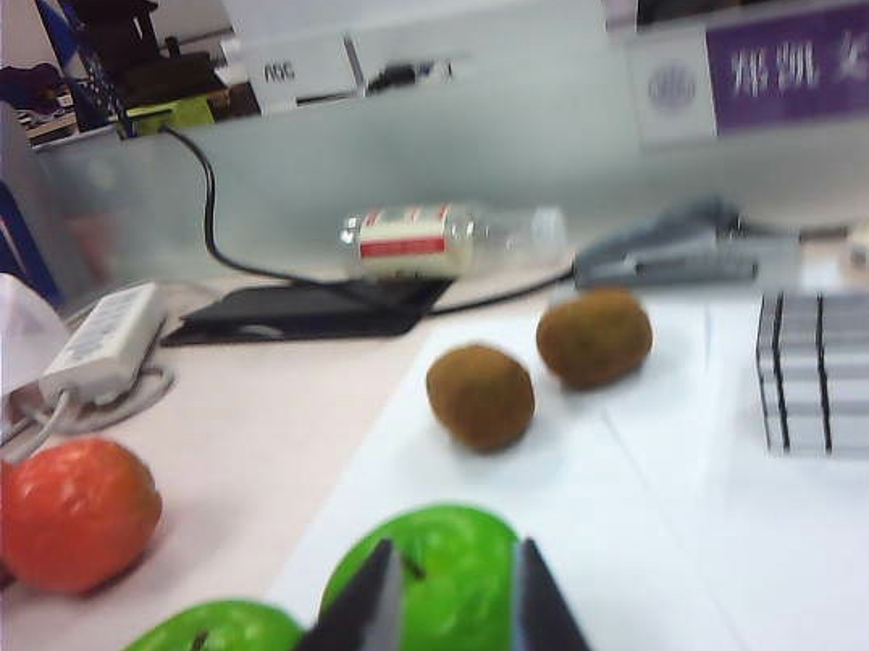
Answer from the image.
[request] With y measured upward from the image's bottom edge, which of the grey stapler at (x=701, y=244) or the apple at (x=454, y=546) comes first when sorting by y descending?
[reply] the grey stapler
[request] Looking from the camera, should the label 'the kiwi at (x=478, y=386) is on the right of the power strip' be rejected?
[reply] no
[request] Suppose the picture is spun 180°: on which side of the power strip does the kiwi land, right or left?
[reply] left
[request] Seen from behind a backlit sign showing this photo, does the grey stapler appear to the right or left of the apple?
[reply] left
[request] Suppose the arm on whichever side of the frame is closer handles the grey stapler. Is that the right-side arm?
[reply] yes
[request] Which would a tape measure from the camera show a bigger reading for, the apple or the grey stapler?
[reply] the grey stapler
